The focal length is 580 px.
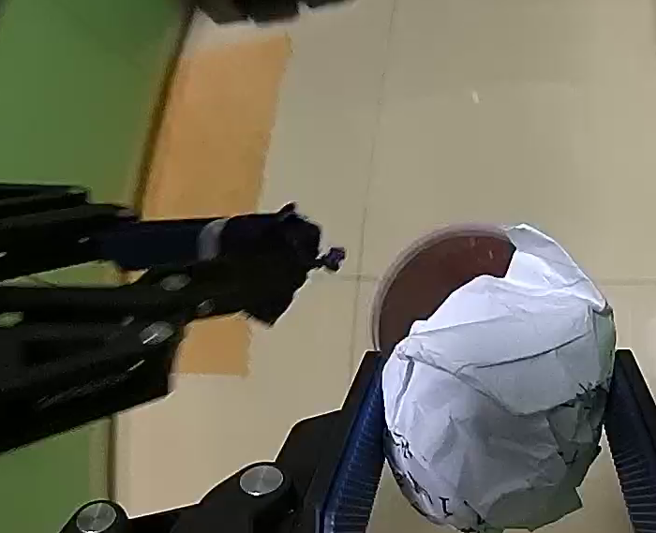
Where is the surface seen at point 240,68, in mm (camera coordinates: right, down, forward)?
(-181, -364, 1045)

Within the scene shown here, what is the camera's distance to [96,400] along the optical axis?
134mm

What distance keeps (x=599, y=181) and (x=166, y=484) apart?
855 mm

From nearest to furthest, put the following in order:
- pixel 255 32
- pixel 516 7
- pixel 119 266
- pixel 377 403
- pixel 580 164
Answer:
pixel 377 403 → pixel 119 266 → pixel 580 164 → pixel 516 7 → pixel 255 32

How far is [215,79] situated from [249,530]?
1090 mm

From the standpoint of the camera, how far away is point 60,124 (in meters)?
0.86

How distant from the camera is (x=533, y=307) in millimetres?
103

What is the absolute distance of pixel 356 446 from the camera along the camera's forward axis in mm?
95

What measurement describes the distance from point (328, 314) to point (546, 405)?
76.0cm

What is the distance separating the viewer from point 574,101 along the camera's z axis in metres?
0.75

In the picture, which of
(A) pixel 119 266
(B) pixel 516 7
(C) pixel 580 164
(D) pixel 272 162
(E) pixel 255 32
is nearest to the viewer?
(A) pixel 119 266

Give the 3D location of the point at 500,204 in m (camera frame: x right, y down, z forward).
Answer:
(0.239, -0.086, 0.771)

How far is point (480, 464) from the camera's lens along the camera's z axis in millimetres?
100

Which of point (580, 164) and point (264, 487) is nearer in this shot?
point (264, 487)

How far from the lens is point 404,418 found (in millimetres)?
109

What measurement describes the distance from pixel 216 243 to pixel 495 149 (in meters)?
0.66

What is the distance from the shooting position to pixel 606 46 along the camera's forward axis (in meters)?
0.75

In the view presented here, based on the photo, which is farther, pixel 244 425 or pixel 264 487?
pixel 244 425

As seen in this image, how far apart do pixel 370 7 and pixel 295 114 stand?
235 mm

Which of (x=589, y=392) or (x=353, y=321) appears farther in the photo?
(x=353, y=321)

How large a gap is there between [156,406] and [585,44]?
3.032 ft

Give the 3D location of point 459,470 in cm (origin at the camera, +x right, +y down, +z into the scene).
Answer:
(2.3, 3.9, 10.2)

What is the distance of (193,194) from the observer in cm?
102.1
